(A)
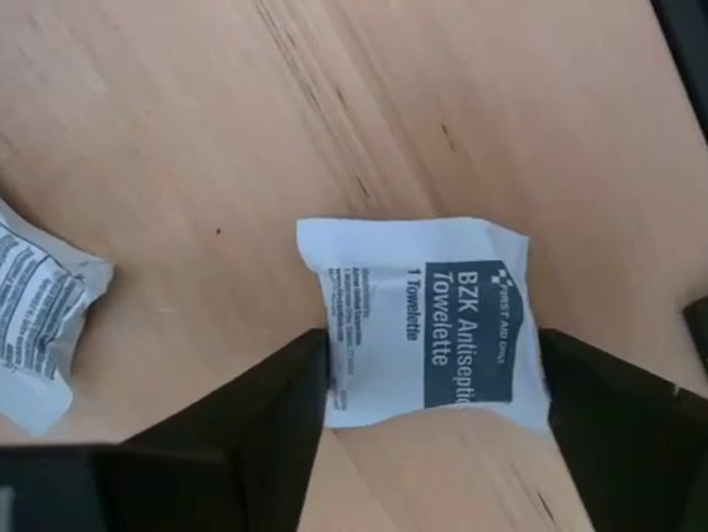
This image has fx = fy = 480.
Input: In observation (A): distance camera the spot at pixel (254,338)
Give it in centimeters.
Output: Roughly 11 cm.
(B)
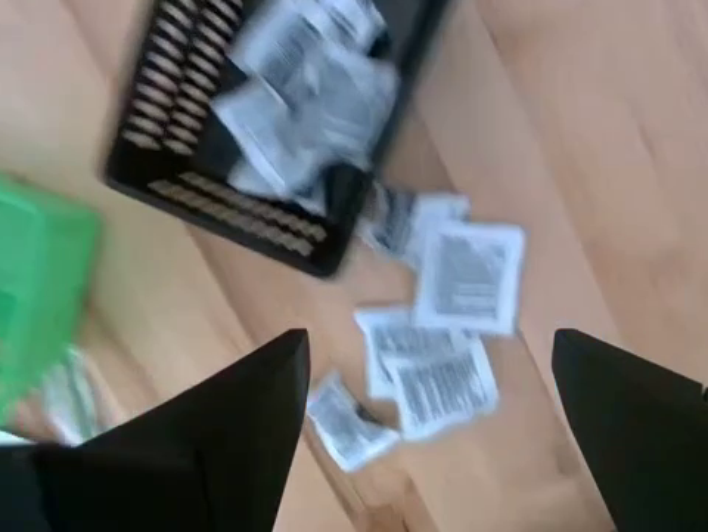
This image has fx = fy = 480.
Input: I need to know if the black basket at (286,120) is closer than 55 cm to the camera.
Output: Yes.
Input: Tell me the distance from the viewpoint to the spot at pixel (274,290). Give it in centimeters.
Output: Roughly 26 cm.
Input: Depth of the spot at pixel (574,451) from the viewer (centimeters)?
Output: Roughly 26 cm.
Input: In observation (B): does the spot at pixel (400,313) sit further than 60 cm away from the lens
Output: No.
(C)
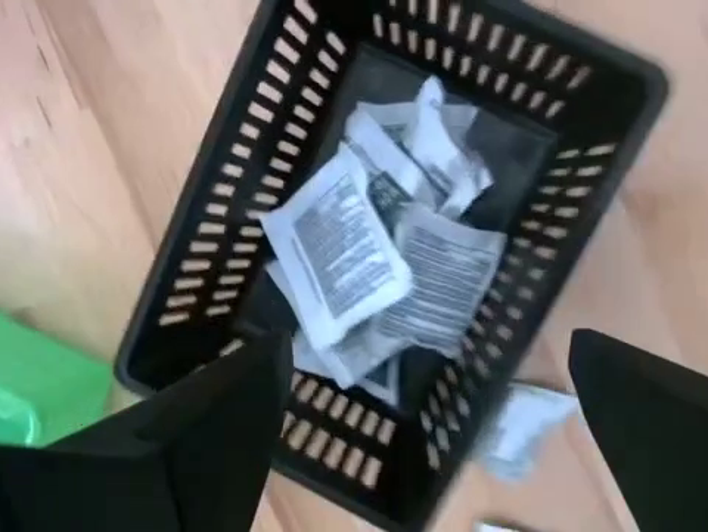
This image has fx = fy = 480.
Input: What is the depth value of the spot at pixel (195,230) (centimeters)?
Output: Roughly 16 cm.
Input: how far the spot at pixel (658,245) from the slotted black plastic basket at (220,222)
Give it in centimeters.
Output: Roughly 16 cm.
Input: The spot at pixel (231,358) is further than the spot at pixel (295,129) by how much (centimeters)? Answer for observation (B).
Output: Roughly 5 cm.
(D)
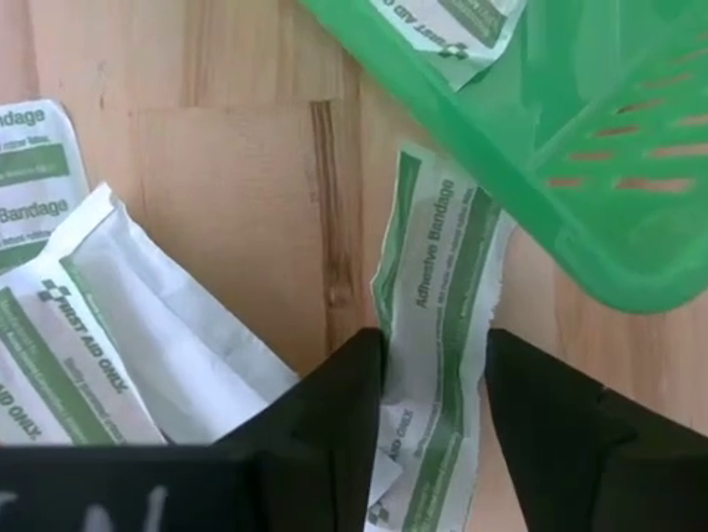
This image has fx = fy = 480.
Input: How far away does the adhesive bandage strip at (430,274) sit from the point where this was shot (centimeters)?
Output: Roughly 11 cm.
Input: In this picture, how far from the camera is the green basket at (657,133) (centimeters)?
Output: Roughly 8 cm.
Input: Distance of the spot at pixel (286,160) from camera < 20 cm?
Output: Yes.
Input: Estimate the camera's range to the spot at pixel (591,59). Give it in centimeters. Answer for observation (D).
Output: Roughly 10 cm.
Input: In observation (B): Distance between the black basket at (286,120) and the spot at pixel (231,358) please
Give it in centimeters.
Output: Roughly 14 cm.
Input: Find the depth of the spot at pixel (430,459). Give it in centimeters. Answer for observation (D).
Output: Roughly 11 cm.
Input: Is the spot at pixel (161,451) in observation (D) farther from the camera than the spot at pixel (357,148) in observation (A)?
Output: No.
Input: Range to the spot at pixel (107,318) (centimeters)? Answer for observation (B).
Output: Roughly 28 cm.
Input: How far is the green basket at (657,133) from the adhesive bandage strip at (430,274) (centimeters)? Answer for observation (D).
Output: Roughly 5 cm.
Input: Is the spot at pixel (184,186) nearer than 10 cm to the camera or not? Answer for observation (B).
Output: No.
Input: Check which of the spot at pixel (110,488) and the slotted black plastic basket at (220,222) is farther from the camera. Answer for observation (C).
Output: The slotted black plastic basket at (220,222).
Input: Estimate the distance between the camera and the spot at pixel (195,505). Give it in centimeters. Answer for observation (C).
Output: Roughly 7 cm.
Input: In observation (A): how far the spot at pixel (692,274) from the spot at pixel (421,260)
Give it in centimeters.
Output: Roughly 6 cm.
